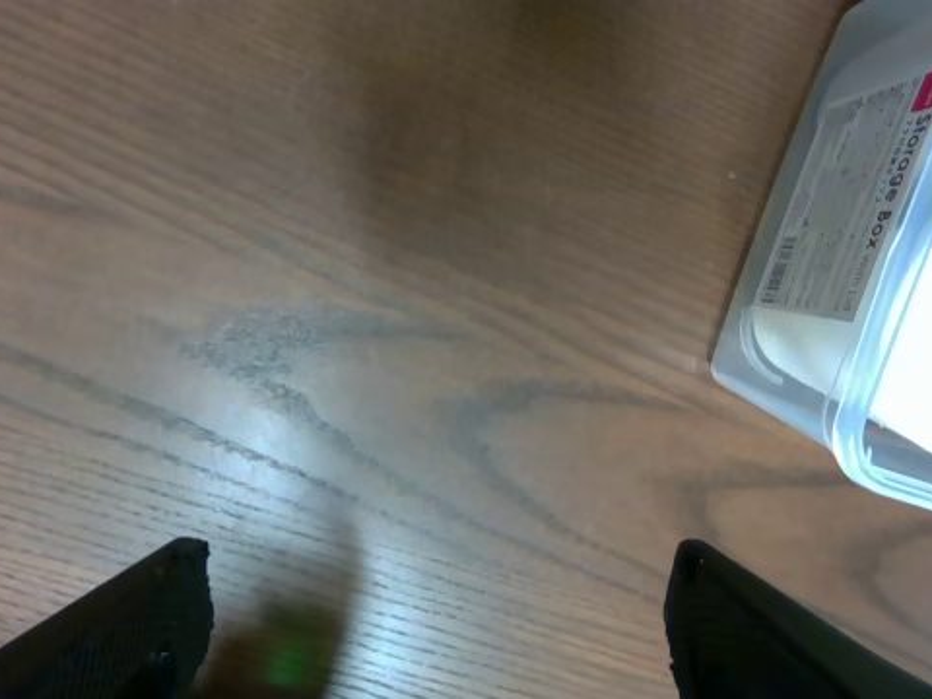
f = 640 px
**Question:** Is the container near (915,74) left or right of the robot hand? Reply in plain English.
**Answer:** From the hand's current position, the container near (915,74) is to the right.

**Question:** Is the container near (915,74) beyond where the jaws end up after a 200 mm advance along their pointing direction?
**Answer:** no

